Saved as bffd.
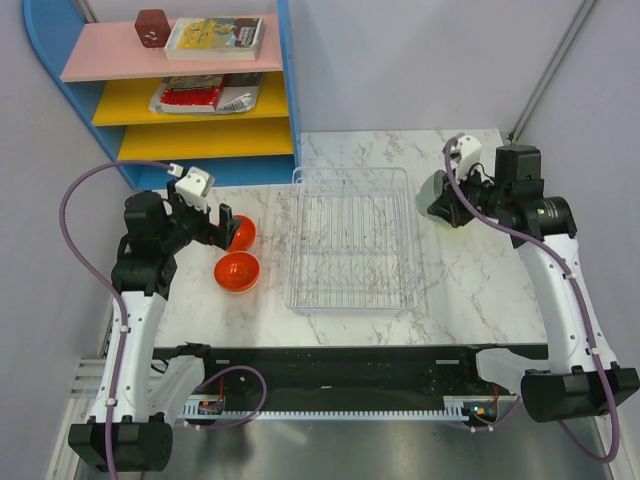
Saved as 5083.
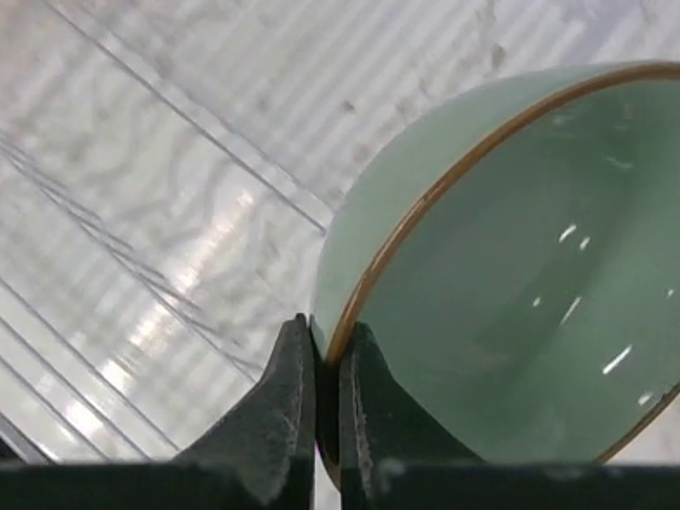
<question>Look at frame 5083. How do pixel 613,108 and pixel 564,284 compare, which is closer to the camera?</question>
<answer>Pixel 613,108.</answer>
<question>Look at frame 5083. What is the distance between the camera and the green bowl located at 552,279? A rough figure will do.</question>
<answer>19cm.</answer>
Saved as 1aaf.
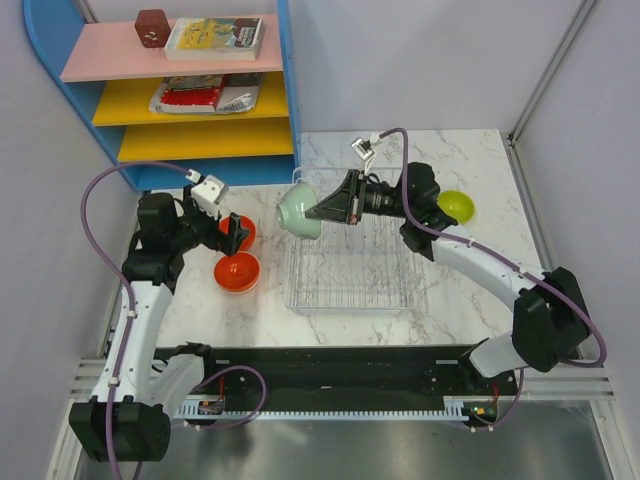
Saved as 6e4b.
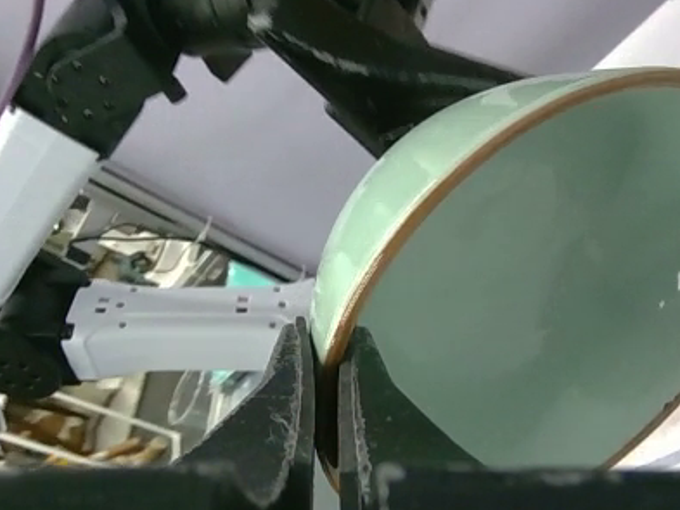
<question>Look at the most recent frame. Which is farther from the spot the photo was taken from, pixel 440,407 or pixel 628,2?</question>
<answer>Pixel 628,2.</answer>
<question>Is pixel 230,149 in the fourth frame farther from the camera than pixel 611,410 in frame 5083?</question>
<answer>Yes.</answer>
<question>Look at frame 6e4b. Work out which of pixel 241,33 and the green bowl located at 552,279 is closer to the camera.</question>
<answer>The green bowl located at 552,279.</answer>
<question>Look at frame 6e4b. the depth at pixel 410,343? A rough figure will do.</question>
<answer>17cm.</answer>
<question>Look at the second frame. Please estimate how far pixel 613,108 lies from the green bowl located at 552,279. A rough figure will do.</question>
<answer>6cm.</answer>
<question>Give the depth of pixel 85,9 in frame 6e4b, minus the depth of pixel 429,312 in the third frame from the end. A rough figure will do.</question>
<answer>15cm.</answer>
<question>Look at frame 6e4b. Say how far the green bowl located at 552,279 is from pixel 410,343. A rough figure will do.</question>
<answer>5cm.</answer>
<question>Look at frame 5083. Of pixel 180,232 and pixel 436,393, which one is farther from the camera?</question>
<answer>Pixel 180,232.</answer>
